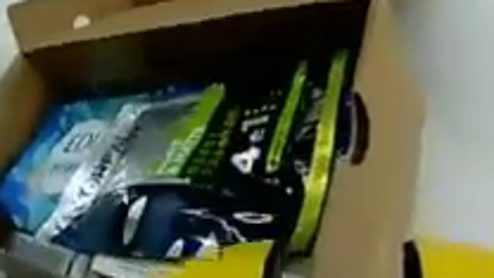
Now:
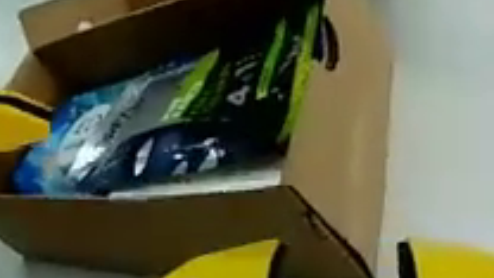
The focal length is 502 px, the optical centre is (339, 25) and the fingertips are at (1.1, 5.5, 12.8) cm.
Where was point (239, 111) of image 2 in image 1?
[245, 183]
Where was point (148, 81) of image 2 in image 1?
[145, 107]
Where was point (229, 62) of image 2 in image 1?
[236, 109]
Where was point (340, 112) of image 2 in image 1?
[366, 215]
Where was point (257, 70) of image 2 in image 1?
[269, 128]
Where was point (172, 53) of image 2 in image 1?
[174, 69]
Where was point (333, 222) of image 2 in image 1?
out of view
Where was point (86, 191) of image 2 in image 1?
[69, 246]
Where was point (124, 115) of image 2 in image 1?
[116, 148]
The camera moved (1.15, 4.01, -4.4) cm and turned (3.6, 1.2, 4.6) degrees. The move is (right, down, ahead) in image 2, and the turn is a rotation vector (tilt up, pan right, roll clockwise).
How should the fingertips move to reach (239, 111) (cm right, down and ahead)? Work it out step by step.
Same point in image 1: (245, 183)
Lens distortion: small
Corrected for the turn = (245, 183) rotated by (-3.6, -1.2, -4.6) degrees = (246, 227)
Parallax in y = 227 - 111 = 116 px
Pixels from centre = 227 - 25 = 202 px
Depth = (focal length * move down - pixels from centre * move ahead) / parallax = (502 * 4.01 - 202 * (-4.4)) / 116 = (2013.02 - (-888.8)) / 116 = 2901.82 / 116 = 25.0 cm
Right of the camera ~ -5.1 cm
Down from the camera ~ 4.4 cm
Offset = (right, down, depth) - fingertips = (-5.1, 4.4, 25.0) - (1.1, 5.5, 12.8) = (-6.2, -1.1, 12.2) cm
Would the fingertips close on that exact spot? no
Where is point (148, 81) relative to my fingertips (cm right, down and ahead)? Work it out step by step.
Same point in image 1: (145, 107)
Lens distortion: large, but it has little effect on this depth
Corrected for the turn = (145, 107) rotated by (-3.6, -1.2, -4.6) degrees = (139, 157)
Parallax in y = 157 - 81 = 76 px
Pixels from centre = 157 - 25 = 132 px
Depth = (focal length * move down - pixels from centre * move ahead) / parallax = (502 * 4.01 - 132 * (-4.4)) / 76 = (2013.02 - (-580.8)) / 76 = 2593.82 / 76 = 34.1 cm
Right of the camera ~ -13.7 cm
Down from the camera ~ 4.1 cm
Offset = (right, down, depth) - fingertips = (-13.7, 4.1, 34.1) - (1.1, 5.5, 12.8) = (-14.8, -1.4, 21.3) cm
Would the fingertips close on that exact spot? no
